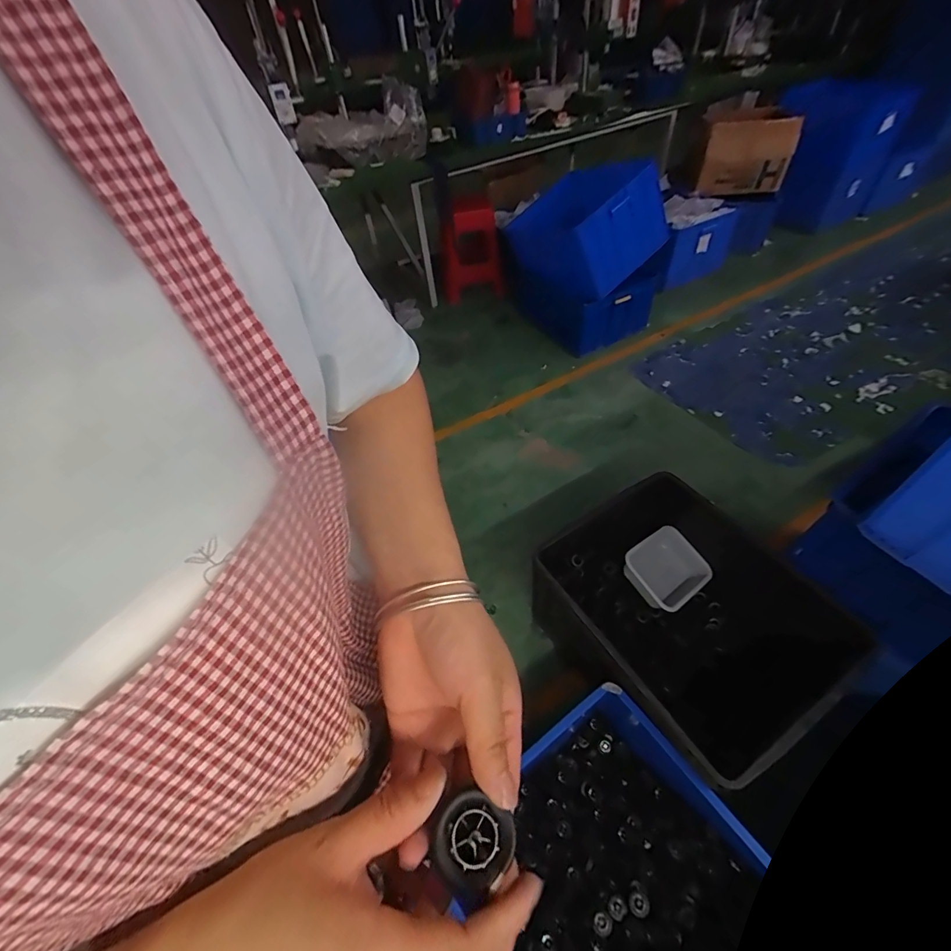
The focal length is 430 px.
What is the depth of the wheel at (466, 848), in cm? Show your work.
Opposite edges: (471, 784), (471, 912)
Real size ≈ 6.1 cm
Apparent size = 912 - 784 = 128 px
Distance = focal length · real size / apparent size = 430 · 6.1 / 128 = 20.5 cm
